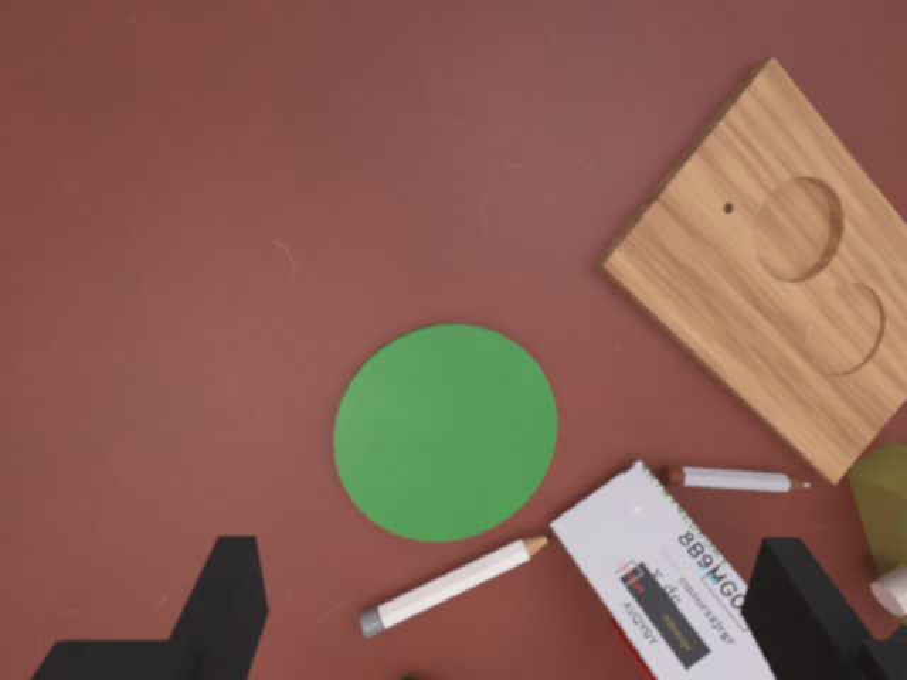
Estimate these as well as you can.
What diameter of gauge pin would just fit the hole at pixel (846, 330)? 4.7 centimeters
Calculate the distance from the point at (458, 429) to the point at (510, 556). 6.7 centimeters
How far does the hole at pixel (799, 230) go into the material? 0.8 centimeters
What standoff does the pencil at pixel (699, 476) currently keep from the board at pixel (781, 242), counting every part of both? 0.8 centimeters
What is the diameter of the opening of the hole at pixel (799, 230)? 4.9 centimeters
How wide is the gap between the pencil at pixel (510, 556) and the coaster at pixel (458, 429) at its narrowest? 1.2 centimeters
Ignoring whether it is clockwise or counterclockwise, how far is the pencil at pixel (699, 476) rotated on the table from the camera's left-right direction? 9°
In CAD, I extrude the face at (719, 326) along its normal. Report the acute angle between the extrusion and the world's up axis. 0°
